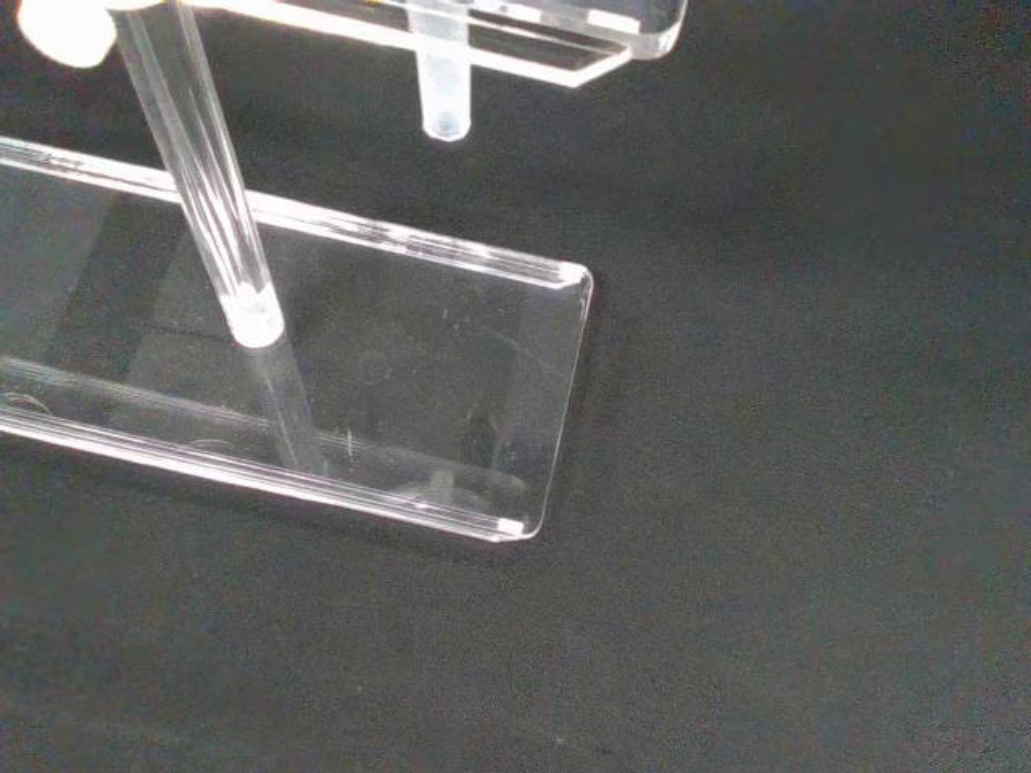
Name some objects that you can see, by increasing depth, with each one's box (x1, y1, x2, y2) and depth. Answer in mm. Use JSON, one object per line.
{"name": "translucent plastic tube", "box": [113, 0, 284, 348], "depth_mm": 188}
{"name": "translucent plastic tube", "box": [408, 0, 470, 142], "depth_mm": 194}
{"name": "clear acrylic rack", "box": [0, 0, 685, 541], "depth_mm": 306}

